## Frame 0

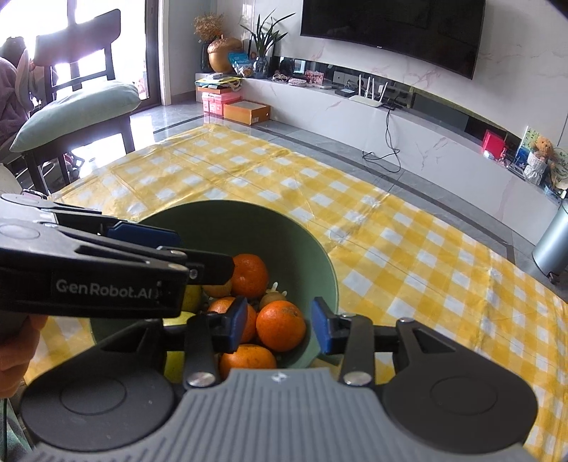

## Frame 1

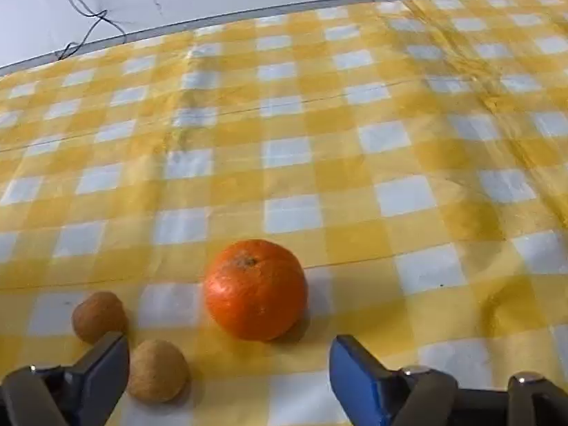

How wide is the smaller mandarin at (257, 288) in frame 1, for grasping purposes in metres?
0.045 m
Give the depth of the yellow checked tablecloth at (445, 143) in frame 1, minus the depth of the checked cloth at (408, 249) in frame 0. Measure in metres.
-0.056 m
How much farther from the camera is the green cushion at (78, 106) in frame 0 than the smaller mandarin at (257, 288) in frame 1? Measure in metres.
0.356 m
